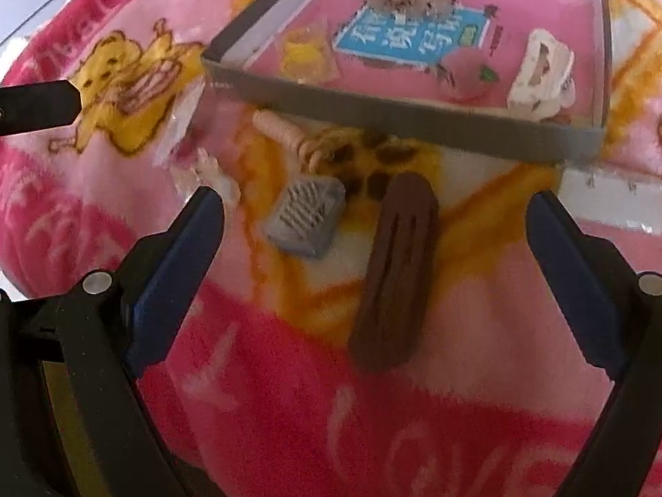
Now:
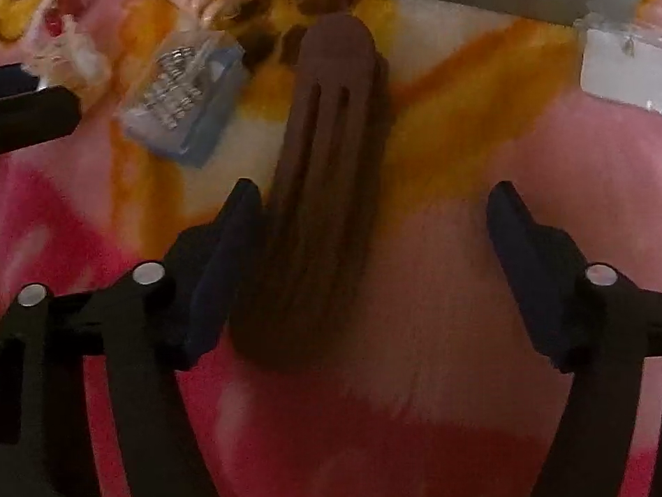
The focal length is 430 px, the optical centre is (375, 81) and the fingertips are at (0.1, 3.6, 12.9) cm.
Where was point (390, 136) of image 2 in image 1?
[438, 243]
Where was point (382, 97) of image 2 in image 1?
[435, 221]
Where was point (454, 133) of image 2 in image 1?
[476, 240]
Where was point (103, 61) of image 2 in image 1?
[235, 186]
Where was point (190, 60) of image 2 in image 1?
[312, 195]
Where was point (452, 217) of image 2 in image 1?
[476, 287]
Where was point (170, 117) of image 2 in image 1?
[303, 230]
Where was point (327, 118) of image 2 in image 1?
[403, 234]
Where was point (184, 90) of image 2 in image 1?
[311, 214]
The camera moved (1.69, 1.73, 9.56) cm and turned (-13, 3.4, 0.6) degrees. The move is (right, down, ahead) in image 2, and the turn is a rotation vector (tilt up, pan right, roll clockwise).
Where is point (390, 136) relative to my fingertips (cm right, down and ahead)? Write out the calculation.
Same point in image 1: (438, 243)
Lens distortion: too large to triangulate
Depth: about 13.7 cm
Right of the camera = (x - centre x) * depth / focal length = (390 - 375) * 13.7 / 430 = 0.5 cm
Down from the camera = (y - centre y) * depth / focal length = (136 - 81) * 13.7 / 430 = 1.8 cm
From the fingertips = (right, down, depth) - fingertips = (0.5, 1.8, 13.7) - (0.1, 3.6, 12.9) = (0.4, -1.8, 0.8) cm
Would the fingertips close on that exact spot? maybe
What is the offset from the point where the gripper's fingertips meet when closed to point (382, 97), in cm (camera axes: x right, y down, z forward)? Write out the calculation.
Same point in image 1: (435, 221)
Lens distortion: too large to triangulate
Depth: about 13.9 cm
Right of the camera = (x - centre x) * depth / focal length = (382 - 375) * 13.9 / 430 = 0.2 cm
Down from the camera = (y - centre y) * depth / focal length = (97 - 81) * 13.9 / 430 = 0.5 cm
From the fingertips = (right, down, depth) - fingertips = (0.2, 0.5, 13.9) - (0.1, 3.6, 12.9) = (0.1, -3.1, 1.0) cm
Would the fingertips close on that exact spot? no
